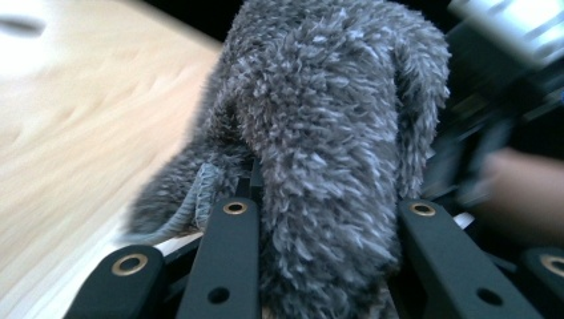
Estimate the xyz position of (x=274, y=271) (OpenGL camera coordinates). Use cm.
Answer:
(-0.2, -2.7, -7.0)

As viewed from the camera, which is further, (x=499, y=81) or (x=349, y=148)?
(x=499, y=81)

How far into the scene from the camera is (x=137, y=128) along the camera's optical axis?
11.51 inches

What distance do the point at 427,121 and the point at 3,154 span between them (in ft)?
0.92

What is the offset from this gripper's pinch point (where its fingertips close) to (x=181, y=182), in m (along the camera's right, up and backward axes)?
(-0.053, -0.008, -0.014)

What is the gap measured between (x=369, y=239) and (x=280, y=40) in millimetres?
64

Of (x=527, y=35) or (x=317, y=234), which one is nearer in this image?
(x=317, y=234)

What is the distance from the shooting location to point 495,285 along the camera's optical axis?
0.05m

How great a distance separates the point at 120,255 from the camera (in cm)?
6.2

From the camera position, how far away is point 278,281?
0.07m

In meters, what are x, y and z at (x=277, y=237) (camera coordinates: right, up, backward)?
(-0.001, -0.019, -0.071)

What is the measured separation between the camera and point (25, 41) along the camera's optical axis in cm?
32.9

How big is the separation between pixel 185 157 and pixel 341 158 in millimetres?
82

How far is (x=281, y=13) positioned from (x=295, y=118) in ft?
0.13

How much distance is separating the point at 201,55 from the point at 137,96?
0.631ft

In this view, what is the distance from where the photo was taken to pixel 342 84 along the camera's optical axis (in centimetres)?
7.6

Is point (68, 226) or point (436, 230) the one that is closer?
point (436, 230)

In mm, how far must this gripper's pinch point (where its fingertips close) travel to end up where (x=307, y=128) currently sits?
37

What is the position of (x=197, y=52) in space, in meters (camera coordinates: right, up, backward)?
(-0.144, 0.184, -0.493)

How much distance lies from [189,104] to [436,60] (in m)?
0.32

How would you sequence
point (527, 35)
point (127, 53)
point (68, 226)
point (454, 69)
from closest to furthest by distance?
point (527, 35)
point (454, 69)
point (68, 226)
point (127, 53)

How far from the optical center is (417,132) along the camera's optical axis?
0.09 meters

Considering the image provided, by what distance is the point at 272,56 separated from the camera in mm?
89

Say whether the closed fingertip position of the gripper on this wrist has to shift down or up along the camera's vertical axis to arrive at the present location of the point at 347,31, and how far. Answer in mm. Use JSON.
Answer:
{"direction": "up", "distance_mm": 38}

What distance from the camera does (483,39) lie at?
139mm

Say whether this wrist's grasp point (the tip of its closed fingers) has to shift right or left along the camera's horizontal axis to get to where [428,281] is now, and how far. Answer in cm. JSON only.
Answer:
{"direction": "right", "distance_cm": 1.9}

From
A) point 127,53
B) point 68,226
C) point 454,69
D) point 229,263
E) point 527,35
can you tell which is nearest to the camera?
point 229,263
